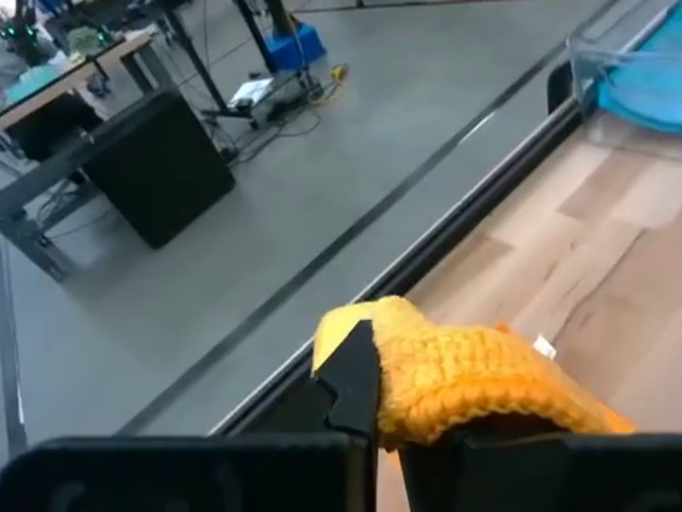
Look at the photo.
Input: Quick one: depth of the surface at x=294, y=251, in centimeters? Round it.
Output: About 202 cm
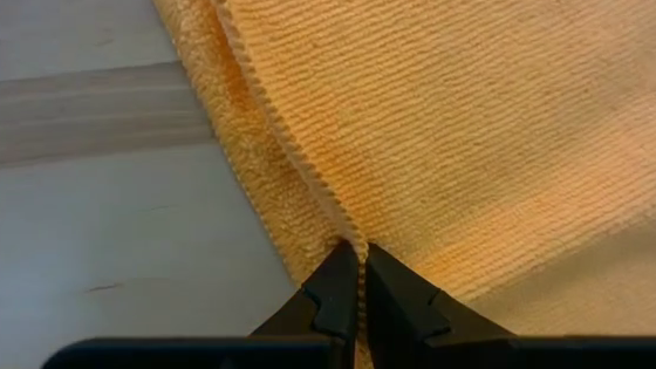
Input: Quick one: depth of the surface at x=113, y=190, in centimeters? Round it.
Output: About 10 cm
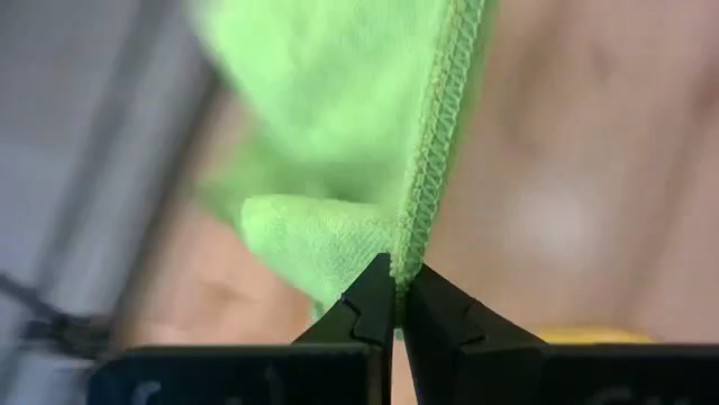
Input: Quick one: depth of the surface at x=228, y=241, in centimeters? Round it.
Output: About 31 cm
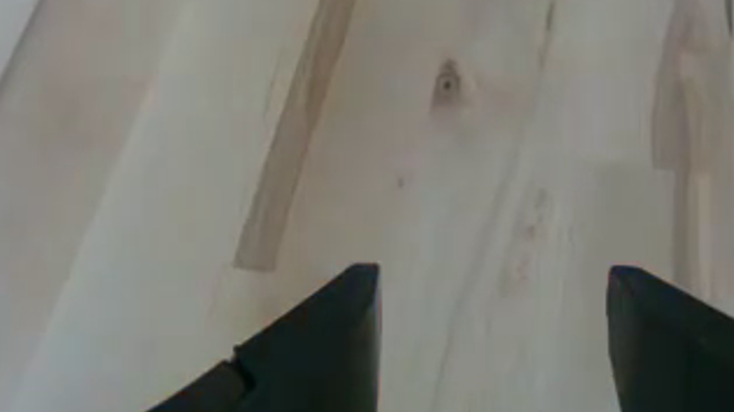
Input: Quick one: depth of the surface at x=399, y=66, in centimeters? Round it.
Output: About 23 cm
